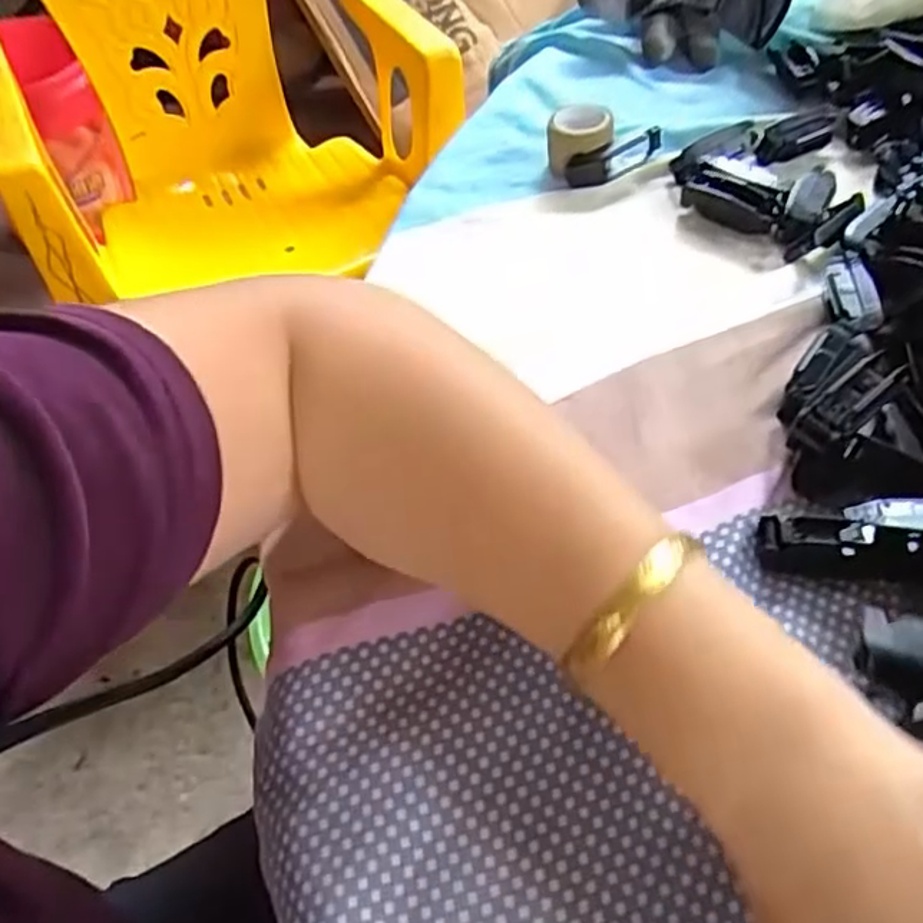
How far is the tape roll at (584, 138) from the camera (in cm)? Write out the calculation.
Endpoints: (563, 106), (563, 178)
Actual size ≈ 3.8 cm
Size in pixels = 178 - 106 = 72 px
Focal length ≈ 840 px
Depth = focal length * actual size / size in pixels = 840 * 3.8 / 72 = 44.3 cm
